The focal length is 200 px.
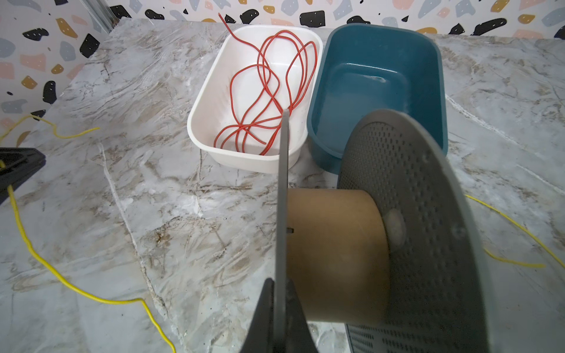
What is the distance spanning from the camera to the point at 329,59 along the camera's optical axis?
0.332 meters

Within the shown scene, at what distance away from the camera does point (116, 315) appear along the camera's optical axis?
23.6 centimetres

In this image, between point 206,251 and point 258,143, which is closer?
point 206,251

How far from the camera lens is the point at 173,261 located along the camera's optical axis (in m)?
0.257

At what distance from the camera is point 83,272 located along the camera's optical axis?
0.259 metres

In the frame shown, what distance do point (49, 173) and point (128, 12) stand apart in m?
0.428

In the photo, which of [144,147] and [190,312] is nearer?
[190,312]

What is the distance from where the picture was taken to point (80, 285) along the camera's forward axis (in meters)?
0.253

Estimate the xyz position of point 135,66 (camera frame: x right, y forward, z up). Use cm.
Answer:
(-30.3, 42.3, 21.6)

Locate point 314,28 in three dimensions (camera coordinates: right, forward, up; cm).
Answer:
(8.4, 45.9, 31.6)

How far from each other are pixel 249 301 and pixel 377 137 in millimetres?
217

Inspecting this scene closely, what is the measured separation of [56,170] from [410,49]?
599 mm

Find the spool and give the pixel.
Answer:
(333, 254)

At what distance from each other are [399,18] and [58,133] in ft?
2.280

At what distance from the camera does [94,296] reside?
0.808 ft

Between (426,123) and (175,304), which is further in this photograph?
(426,123)

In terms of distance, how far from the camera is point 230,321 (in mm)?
226

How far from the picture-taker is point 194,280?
24.6 centimetres
